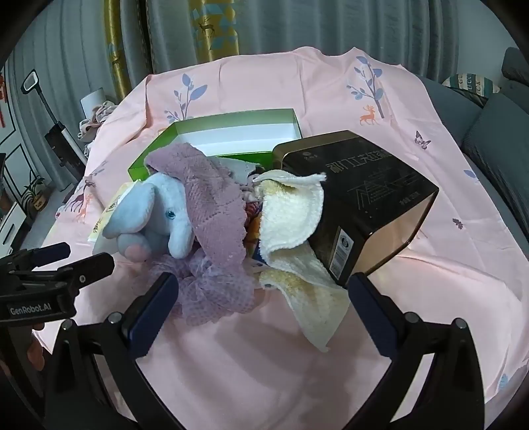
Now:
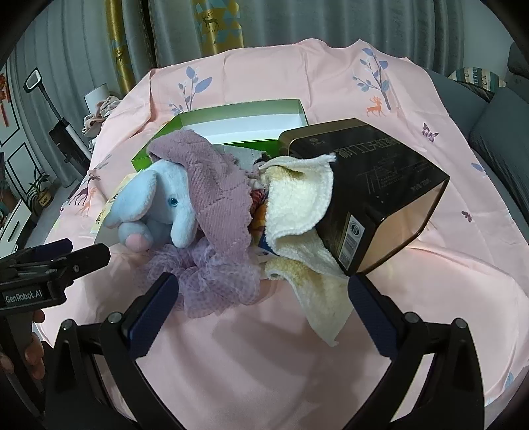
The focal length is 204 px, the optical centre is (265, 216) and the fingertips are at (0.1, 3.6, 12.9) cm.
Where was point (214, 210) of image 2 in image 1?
[211, 224]
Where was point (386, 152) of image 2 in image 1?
[377, 166]
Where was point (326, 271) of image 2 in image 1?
[317, 281]
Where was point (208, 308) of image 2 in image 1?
[205, 316]
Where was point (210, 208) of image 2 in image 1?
[207, 222]
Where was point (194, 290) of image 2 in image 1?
[192, 299]
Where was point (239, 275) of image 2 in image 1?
[235, 285]
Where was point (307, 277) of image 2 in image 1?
[299, 287]
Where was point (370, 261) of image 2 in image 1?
[362, 269]
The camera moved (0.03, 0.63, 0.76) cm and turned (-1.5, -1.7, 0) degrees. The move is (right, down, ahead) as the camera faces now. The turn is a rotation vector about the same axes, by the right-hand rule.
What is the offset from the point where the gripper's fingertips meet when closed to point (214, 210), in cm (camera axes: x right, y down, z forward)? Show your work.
Match in image 1: (211, 224)
Lens distortion: small
With the camera's turn undone = (211, 224) rotated by (1.5, 1.7, 0) degrees = (217, 219)
Shift in y = 219 - 210 = 9 px, too small to triangulate
Estimated depth ≈ 14.0 cm
Right of the camera = (x - centre x) · depth / focal length = (214 - 265) · 14.0 / 204 = -3.5 cm
Down from the camera = (y - centre y) · depth / focal length = (210 - 216) · 14.0 / 204 = -0.4 cm
Offset = (right, down, depth) - fingertips = (-3.5, -0.4, 14.0) - (0.1, 3.6, 12.9) = (-3.6, -4.0, 1.1) cm
Would the fingertips close on that exact spot? no
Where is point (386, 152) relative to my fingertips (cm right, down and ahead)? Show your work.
Match in image 1: (377, 166)
Lens distortion: too large to triangulate
Estimated depth ≈ 15.8 cm
Right of the camera ≈ 11.2 cm
Down from the camera ≈ -5.9 cm
Offset = (right, down, depth) - fingertips = (11.2, -5.9, 15.8) - (0.1, 3.6, 12.9) = (11.1, -9.5, 2.9) cm
Would the fingertips close on that exact spot? no
